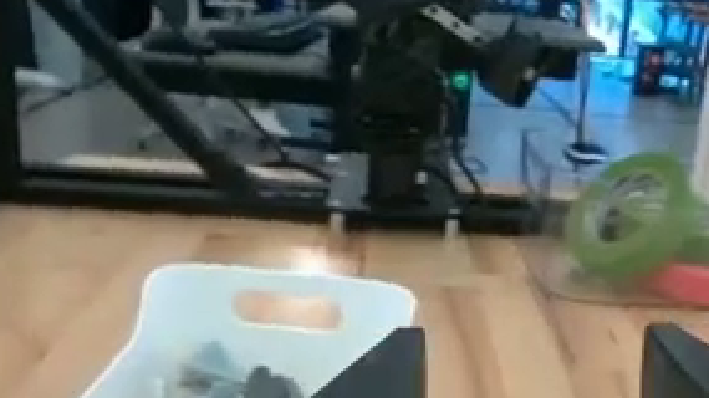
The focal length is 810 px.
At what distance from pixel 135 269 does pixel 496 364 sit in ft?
0.948

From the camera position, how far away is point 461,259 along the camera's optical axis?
696 mm

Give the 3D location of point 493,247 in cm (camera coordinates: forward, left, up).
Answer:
(72.8, -12.9, -4.5)

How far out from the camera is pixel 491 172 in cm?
87.6

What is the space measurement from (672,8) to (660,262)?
366.4 centimetres

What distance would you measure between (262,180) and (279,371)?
36.7 centimetres

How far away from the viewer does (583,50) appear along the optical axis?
49.62 inches

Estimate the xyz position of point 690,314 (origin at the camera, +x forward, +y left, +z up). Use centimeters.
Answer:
(60.6, -26.5, -9.1)

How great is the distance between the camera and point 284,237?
0.722m

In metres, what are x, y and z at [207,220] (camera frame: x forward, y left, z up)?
(0.754, 0.129, -0.020)

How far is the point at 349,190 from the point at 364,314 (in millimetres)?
365

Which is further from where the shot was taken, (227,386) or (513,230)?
(513,230)

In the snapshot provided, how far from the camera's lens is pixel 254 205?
766mm

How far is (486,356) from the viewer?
52.6cm

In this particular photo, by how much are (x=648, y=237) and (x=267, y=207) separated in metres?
0.344

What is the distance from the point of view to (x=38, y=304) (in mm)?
573

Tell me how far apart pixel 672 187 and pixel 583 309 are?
0.147m

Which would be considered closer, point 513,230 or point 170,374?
point 170,374

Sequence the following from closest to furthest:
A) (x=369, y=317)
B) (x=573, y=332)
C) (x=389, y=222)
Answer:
(x=369, y=317)
(x=573, y=332)
(x=389, y=222)

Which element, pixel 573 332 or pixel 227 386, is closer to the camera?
pixel 227 386

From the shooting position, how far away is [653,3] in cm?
390.2

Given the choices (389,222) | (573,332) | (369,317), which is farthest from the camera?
(389,222)

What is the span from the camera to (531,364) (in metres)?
0.516
